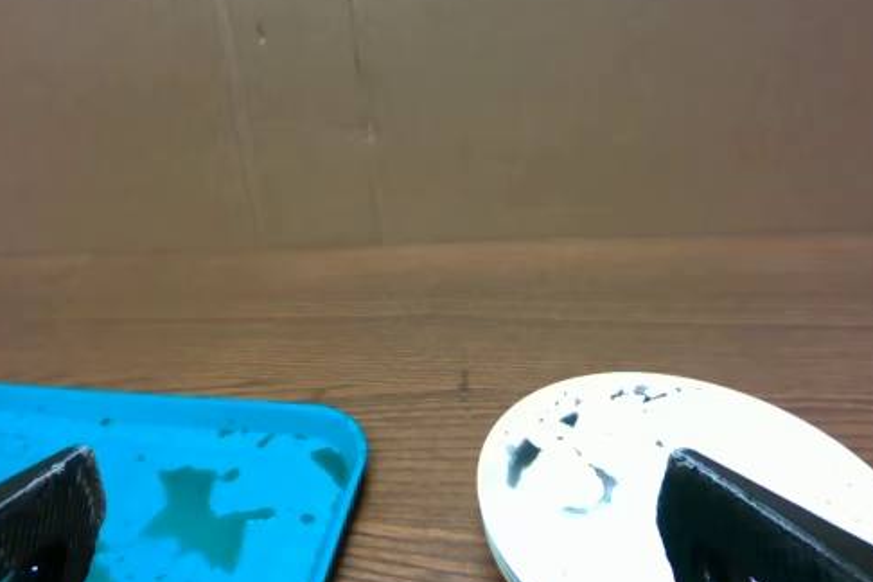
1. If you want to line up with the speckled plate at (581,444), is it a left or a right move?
right
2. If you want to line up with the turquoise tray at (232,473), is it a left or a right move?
left
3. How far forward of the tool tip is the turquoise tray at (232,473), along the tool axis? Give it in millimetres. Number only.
198
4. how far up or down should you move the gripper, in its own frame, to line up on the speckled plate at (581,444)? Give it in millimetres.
down: 155
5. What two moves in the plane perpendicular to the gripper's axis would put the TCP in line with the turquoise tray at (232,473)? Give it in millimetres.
left: 90, then down: 192
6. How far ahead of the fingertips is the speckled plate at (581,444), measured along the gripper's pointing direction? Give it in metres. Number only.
0.18
